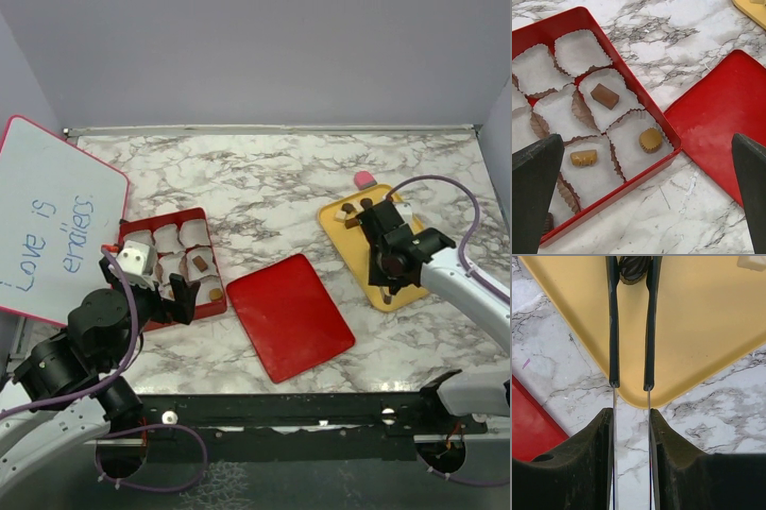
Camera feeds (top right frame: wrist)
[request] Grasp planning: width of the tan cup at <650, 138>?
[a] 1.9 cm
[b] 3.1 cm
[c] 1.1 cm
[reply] b
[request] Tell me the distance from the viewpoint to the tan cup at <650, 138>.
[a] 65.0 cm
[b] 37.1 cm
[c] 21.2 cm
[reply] b
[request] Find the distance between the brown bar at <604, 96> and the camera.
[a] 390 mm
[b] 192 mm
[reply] a
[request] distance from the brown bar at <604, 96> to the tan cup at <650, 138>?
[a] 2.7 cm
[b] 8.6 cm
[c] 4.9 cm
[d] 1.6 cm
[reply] b
